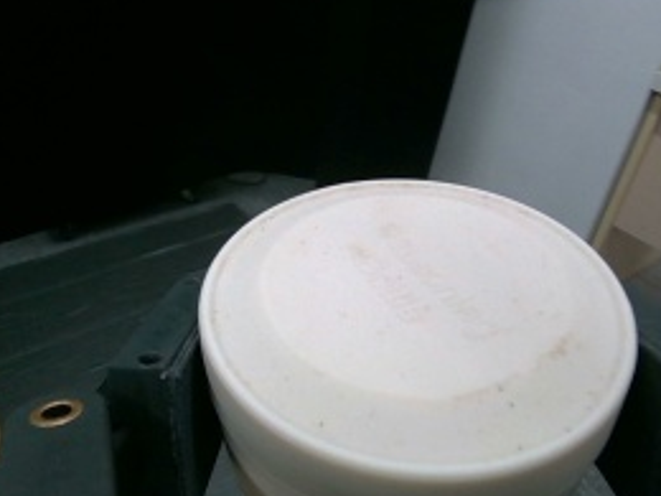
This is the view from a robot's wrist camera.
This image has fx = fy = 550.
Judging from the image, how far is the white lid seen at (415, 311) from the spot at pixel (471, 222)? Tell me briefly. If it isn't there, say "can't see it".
23 mm
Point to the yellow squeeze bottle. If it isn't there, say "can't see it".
can't see it
